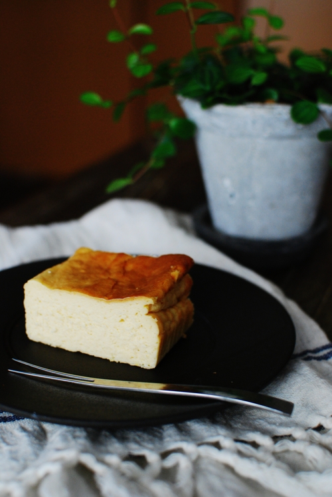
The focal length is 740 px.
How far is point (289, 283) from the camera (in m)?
0.520
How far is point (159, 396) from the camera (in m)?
0.358
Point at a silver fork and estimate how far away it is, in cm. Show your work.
Location: (167, 388)
Edge pixels: (10, 368), (293, 404)
Size in the image = sqrt((293 - 10)^2 + (404 - 368)^2) = 285 px
Physical size ≈ 13.7 cm
Depth = focal length * physical size / size in the image = 740 * 13.7 / 285 = 35.6 cm
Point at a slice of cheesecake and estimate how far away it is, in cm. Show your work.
Location: (111, 305)
Edge pixels: (25, 307), (191, 304)
Size in the image = sqrt((191 - 25)^2 + (307 - 304)^2) = 166 px
Physical size ≈ 9.2 cm
Depth = focal length * physical size / size in the image = 740 * 9.2 / 166 = 41.0 cm
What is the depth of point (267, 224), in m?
0.514
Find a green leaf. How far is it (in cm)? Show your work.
Location: (215, 18)
Edge pixels: (195, 20), (233, 16)
Size in the image = sqrt((233 - 195)^2 + (20 - 16)^2) = 38 px
Physical size ≈ 2.3 cm
Depth = focal length * physical size / size in the image = 740 * 2.3 / 38 = 44.8 cm
